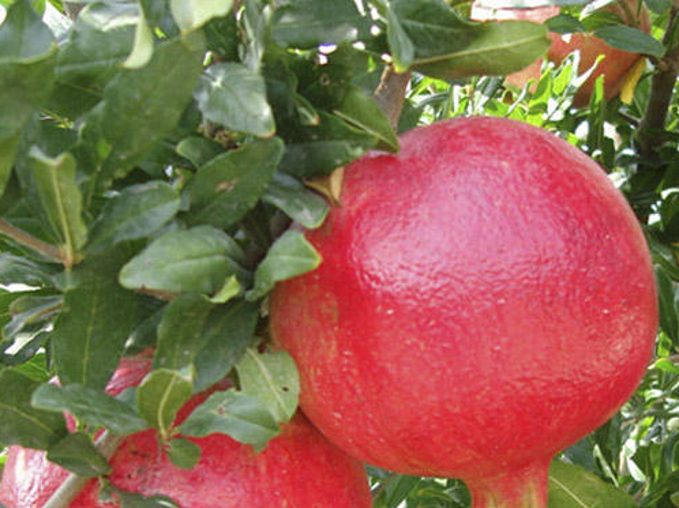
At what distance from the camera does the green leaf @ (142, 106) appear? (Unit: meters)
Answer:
Somewhere near 0.441 meters.
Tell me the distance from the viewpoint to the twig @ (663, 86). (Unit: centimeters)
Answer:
I'd say 79.5 centimeters.
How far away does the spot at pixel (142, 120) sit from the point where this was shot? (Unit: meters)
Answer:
Approximately 0.442 meters.
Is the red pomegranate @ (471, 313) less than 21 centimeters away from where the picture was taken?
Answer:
No.
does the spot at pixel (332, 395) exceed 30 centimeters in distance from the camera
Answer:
Yes.
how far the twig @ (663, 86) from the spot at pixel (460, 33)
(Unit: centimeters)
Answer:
About 33.2 centimeters apart.
